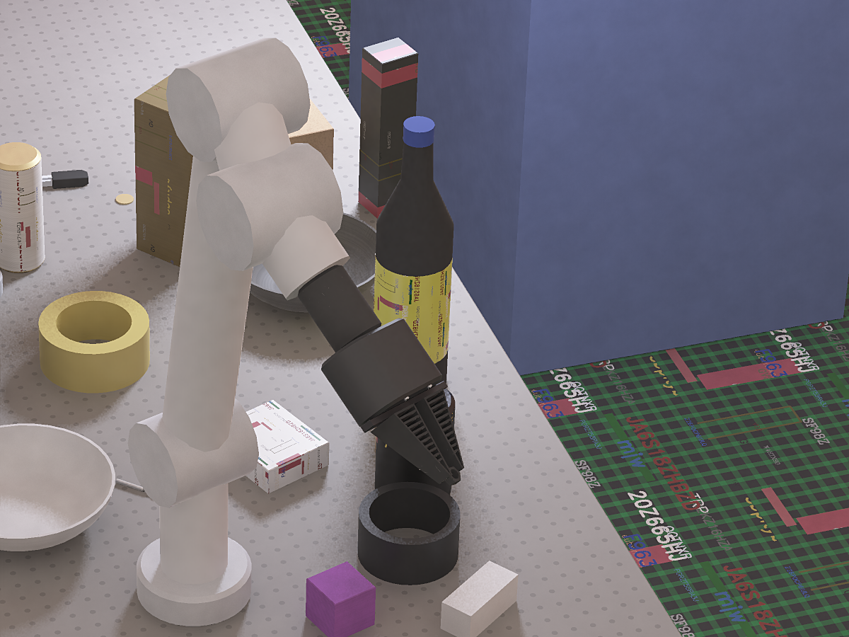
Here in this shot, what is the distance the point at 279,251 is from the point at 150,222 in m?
0.902

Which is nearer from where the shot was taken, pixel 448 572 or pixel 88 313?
pixel 448 572

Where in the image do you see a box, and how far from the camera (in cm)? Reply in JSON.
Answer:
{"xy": [284, 447], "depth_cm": 326.0}

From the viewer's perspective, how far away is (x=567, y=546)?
10.484ft

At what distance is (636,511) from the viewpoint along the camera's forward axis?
4755mm

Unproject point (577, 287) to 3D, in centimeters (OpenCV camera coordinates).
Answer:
(22.5, -4.6, 495.0)

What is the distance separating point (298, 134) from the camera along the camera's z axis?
3.671 m

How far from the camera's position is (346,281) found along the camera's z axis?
105.46 inches

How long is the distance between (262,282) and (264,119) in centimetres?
83.4

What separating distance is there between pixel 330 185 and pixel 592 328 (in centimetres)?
234.4

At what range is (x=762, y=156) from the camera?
4929mm

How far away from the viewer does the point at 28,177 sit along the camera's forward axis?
3.473m

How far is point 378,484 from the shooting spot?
3.233 m

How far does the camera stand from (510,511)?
323.7 centimetres

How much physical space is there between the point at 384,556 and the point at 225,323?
0.353 metres

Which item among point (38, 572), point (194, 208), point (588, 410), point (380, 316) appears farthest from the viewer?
point (588, 410)

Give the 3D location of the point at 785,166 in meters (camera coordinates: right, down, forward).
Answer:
(0.531, -0.223, 4.955)

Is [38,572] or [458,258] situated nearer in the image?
[38,572]

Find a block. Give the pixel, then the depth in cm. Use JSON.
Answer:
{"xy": [340, 601], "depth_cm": 304.7}
